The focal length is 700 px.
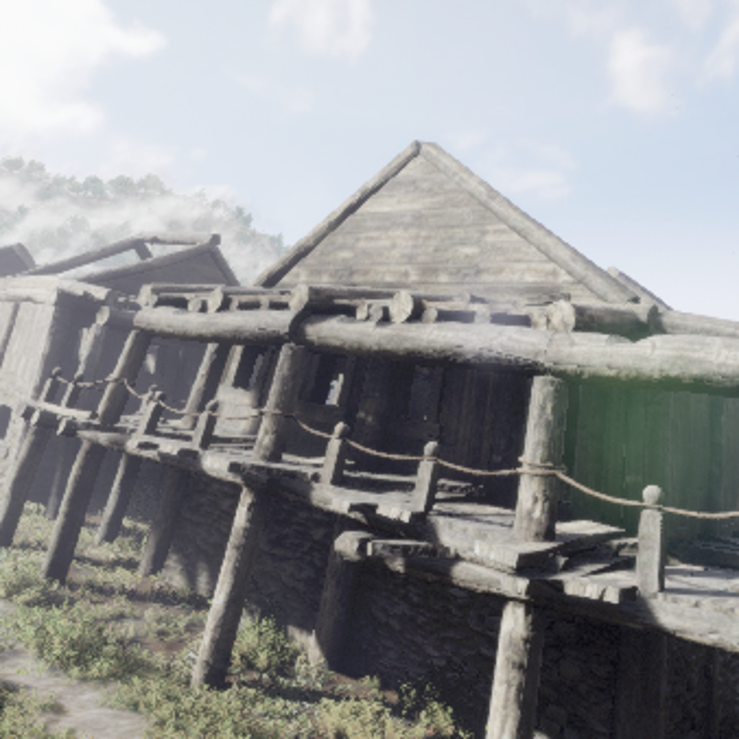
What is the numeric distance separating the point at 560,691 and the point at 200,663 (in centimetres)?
467

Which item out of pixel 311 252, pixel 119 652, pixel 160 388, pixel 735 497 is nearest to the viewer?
pixel 119 652

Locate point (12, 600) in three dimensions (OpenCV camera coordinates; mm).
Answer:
(-5723, 3565, 12141)

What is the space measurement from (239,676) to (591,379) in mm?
6617

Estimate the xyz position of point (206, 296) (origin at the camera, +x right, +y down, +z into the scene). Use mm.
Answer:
(-2929, -1397, 12647)

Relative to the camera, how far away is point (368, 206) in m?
13.7

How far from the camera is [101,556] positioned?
1543 centimetres

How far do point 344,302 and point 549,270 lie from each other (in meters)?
3.26

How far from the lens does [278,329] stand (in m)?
10.8

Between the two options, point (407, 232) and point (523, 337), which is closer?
point (523, 337)

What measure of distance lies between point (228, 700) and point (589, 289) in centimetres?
730

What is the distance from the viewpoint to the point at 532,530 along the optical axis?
25.2 ft

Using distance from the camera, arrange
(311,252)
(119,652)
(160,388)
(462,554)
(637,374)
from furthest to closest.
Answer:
(160,388) → (311,252) → (119,652) → (462,554) → (637,374)

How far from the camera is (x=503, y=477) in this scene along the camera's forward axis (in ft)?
34.7

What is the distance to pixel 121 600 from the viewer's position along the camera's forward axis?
13132 millimetres

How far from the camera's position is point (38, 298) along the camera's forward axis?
20.2 m

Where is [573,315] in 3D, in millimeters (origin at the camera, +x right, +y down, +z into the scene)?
(2401, -671, 8147)

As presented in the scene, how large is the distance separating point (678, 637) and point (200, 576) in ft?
31.5

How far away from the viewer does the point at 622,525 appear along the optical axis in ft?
30.5

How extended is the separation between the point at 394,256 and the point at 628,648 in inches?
286

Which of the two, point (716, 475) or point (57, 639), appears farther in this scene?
point (716, 475)

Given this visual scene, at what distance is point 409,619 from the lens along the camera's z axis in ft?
36.5

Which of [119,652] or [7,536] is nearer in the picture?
[119,652]
